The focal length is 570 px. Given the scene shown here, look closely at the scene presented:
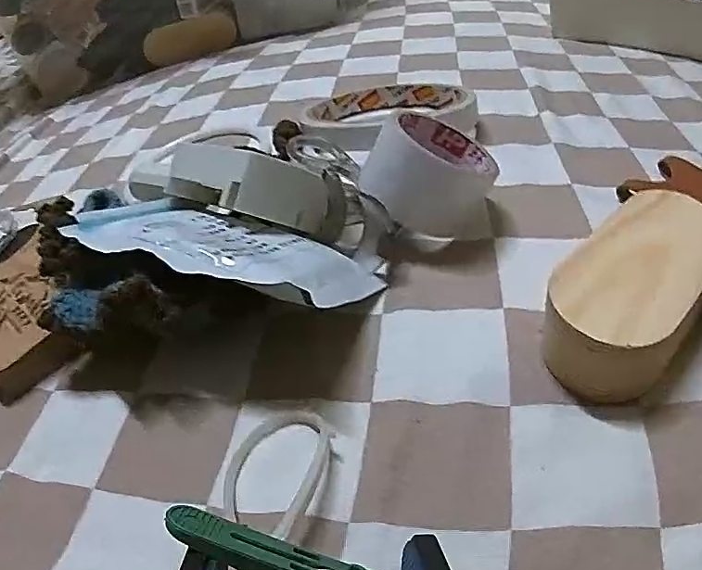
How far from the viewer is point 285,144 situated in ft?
0.905

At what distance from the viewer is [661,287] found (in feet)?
0.481

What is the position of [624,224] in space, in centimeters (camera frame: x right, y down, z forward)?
(8.7, -2.3, 16.9)

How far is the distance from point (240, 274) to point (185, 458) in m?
0.055

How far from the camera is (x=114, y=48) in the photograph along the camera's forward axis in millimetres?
499

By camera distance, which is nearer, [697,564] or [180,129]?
[697,564]

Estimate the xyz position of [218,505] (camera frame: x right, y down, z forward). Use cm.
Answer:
(-3.5, 5.8, 14.0)

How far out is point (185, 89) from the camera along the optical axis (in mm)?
423

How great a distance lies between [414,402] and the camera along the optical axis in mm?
158

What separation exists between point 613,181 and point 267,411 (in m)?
0.177

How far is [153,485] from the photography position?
0.149 meters

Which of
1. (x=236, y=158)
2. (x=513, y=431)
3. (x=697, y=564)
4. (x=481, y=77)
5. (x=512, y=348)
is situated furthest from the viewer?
(x=481, y=77)

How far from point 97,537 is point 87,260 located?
0.297ft

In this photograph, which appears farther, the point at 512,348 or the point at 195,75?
the point at 195,75

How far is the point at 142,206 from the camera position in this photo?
0.211 metres

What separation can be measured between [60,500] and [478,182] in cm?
17.1

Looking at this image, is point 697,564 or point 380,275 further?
point 380,275

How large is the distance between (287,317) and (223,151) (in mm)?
65

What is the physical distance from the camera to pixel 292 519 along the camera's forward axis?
133 millimetres

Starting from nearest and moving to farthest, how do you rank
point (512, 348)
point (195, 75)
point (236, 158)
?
1. point (512, 348)
2. point (236, 158)
3. point (195, 75)

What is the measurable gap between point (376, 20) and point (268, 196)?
34.8 cm

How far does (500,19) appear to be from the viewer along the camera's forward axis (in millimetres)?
441

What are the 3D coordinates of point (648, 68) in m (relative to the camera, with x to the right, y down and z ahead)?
(0.206, -0.162, 0.345)
